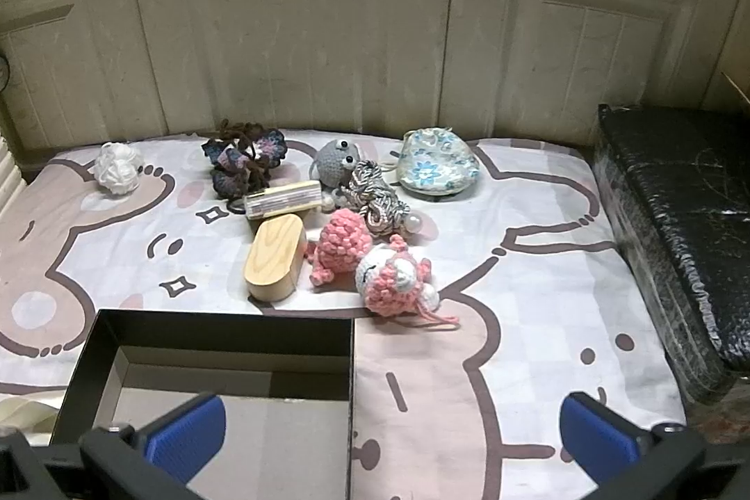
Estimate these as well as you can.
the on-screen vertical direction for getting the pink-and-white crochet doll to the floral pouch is up
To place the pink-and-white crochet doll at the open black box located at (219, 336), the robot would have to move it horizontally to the left in the image.
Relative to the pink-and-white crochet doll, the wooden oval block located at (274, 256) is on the left in the image.
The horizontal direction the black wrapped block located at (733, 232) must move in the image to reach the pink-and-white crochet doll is left.
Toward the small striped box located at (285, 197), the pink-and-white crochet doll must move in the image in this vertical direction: up.
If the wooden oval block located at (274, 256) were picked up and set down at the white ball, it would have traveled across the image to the left.
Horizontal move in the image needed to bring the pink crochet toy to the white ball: left.
